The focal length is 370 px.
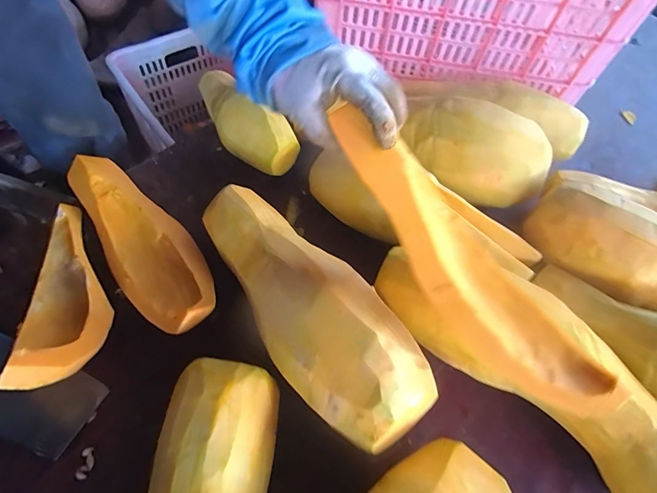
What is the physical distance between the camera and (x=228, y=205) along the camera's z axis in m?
0.467

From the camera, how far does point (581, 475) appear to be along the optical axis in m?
0.404

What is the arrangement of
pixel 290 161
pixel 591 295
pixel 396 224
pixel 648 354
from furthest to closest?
pixel 290 161, pixel 591 295, pixel 648 354, pixel 396 224

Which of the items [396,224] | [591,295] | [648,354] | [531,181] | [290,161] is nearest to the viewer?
[396,224]

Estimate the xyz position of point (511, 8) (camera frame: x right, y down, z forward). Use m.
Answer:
(0.275, -0.357, 0.554)

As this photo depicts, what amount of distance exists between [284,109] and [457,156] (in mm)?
271

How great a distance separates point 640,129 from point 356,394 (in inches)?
32.35

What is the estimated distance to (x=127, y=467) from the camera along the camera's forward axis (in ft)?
1.283

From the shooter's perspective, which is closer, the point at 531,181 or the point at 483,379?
the point at 483,379

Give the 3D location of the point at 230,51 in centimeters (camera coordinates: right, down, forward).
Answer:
(-9.0, -17.9, 33.9)

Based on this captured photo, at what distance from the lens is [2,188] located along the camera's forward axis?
66.0 cm

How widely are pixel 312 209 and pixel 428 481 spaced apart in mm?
396

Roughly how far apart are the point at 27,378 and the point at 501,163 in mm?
595

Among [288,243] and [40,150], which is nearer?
[288,243]

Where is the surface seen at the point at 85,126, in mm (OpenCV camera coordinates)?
(-355, -176, 538)

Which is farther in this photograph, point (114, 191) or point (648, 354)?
point (114, 191)

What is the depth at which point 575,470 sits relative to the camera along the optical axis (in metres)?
0.405

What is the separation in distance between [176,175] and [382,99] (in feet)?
1.385

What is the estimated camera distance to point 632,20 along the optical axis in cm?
53.6

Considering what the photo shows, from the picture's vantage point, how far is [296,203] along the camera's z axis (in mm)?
591

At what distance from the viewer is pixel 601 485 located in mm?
399

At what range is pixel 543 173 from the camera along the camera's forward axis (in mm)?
504

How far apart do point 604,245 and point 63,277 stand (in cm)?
67.6
